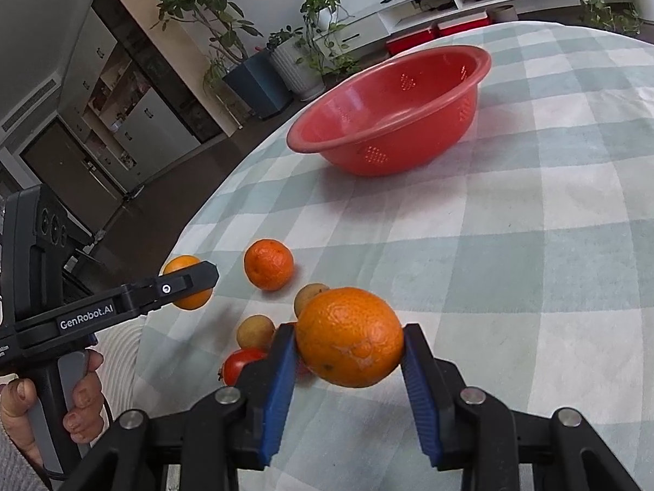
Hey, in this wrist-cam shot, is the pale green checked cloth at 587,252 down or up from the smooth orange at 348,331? Up
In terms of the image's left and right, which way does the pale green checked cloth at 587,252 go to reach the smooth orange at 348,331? Left
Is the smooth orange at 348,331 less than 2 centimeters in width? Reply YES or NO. NO
